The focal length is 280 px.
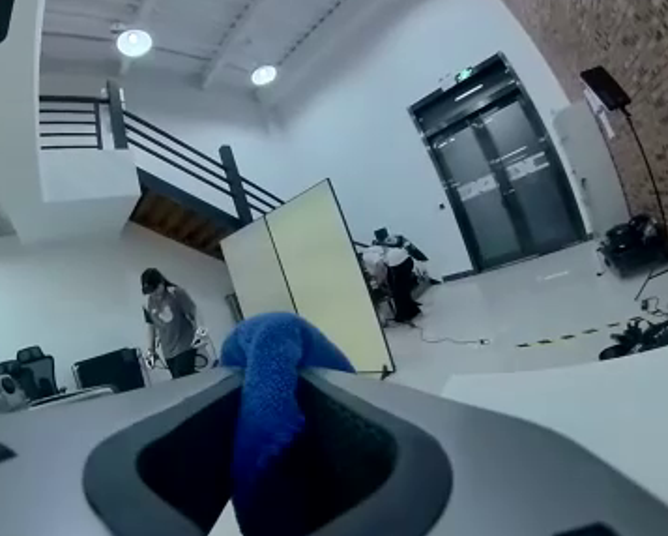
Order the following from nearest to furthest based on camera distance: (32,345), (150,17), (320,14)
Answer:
(32,345) < (150,17) < (320,14)

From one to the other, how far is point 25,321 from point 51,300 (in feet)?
1.39

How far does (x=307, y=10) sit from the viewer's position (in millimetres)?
4205

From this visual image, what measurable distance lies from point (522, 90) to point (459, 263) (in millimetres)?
3011

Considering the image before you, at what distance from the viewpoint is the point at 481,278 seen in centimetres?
452.0

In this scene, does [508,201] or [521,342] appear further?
[508,201]

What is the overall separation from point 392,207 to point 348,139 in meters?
1.61

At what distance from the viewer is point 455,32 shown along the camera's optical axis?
12.290 ft

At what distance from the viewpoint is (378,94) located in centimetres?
477.5

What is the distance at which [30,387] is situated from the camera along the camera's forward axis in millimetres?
1842

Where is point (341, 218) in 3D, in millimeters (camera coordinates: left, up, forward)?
(-70, 419, 2385)

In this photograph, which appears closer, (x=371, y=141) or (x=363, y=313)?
(x=363, y=313)

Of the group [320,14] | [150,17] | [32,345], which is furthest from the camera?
[320,14]

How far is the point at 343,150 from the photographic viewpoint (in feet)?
17.97

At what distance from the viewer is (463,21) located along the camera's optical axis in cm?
360.3

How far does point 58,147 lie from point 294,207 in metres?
2.73

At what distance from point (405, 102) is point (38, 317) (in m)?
6.54

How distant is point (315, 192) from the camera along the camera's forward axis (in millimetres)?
2455

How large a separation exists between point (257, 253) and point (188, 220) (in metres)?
1.55

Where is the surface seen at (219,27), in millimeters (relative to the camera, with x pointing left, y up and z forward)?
(1971, 4504, 3846)

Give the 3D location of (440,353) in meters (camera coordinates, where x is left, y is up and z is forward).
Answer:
(-1.006, -0.801, 2.639)

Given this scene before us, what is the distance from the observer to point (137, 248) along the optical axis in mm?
3527

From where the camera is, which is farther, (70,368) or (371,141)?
(371,141)
